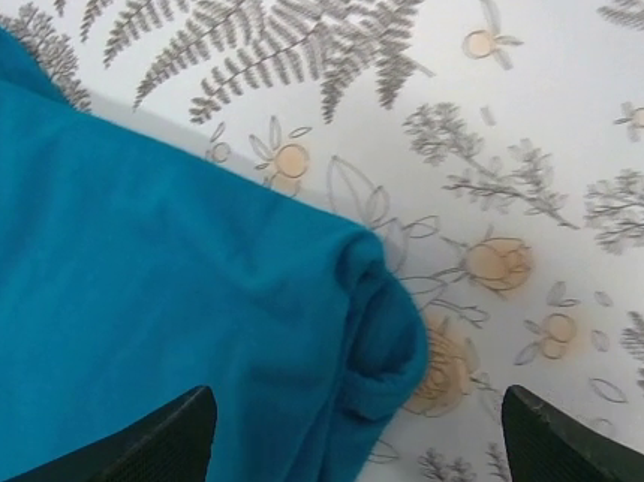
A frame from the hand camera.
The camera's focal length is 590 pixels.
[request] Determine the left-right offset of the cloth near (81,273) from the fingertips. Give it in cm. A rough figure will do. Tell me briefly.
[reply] Roughly 9 centimetres to the left.
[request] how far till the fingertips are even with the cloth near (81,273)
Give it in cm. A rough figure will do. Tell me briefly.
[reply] 5 centimetres ahead.
